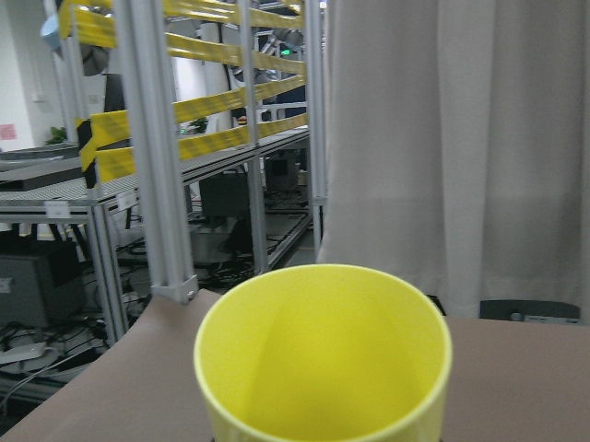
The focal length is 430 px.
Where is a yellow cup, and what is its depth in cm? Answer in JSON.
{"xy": [318, 352], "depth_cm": 16.1}
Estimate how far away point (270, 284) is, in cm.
15.3
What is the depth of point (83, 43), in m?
1.169
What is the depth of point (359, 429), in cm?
16.0
